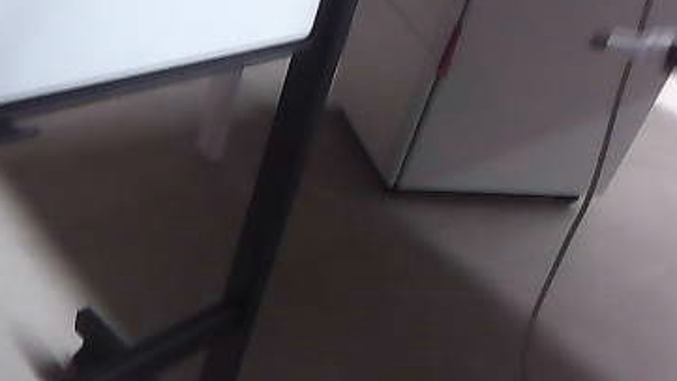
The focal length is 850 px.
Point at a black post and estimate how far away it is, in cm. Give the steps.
Pixel: (308, 77)
Endpoints: (286, 73), (329, 87)
Size in the image = sqrt((329 - 286)^2 + (87 - 73)^2) = 45 px
Real size: about 4.3 cm
Depth = focal length * real size / size in the image = 850 * 4.3 / 45 = 81.2 cm
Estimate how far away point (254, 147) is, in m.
1.93
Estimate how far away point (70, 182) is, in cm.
168.4
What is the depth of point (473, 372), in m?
1.44
